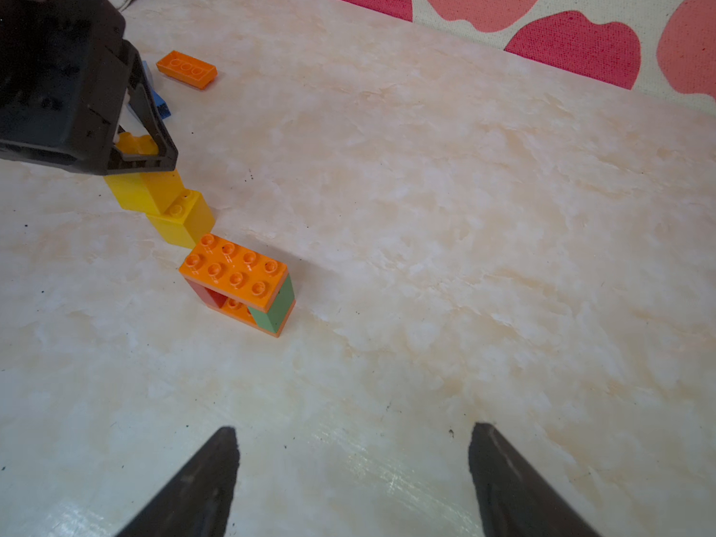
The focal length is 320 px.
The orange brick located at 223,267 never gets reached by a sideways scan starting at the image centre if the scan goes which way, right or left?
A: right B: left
A
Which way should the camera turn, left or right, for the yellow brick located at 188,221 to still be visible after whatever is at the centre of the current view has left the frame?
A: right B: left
B
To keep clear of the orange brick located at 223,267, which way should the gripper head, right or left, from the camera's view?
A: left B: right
B
